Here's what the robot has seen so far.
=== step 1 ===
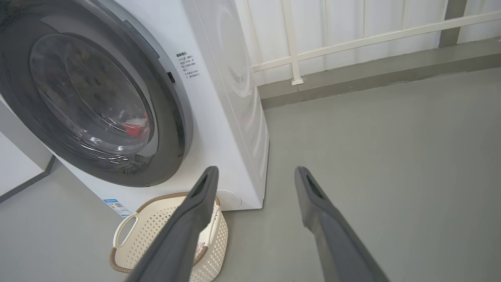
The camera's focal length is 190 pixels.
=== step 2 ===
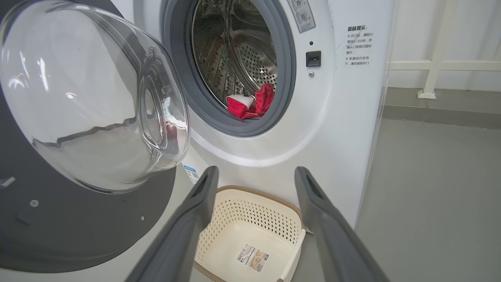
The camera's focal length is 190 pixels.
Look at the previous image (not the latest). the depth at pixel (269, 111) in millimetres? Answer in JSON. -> {"value_mm": 1170}
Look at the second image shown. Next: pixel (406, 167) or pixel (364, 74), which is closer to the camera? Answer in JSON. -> {"value": "pixel (364, 74)"}
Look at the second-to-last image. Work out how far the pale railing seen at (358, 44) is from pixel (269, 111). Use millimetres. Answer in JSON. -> {"value_mm": 616}
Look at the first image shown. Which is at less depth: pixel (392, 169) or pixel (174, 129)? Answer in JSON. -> {"value": "pixel (174, 129)"}
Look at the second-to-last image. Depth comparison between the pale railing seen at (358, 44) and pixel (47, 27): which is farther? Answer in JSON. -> {"value": "pale railing seen at (358, 44)"}
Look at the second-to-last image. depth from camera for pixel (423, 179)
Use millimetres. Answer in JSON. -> {"value_mm": 537}
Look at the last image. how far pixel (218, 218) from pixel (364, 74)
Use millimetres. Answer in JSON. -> {"value_mm": 517}
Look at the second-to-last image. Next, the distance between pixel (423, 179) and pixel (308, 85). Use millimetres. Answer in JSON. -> {"value_mm": 763}
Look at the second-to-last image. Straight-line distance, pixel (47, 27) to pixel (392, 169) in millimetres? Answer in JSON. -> {"value_mm": 916}
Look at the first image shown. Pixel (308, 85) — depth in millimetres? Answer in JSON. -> {"value_mm": 1144}
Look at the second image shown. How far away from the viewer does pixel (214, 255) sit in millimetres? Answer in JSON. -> {"value_mm": 530}
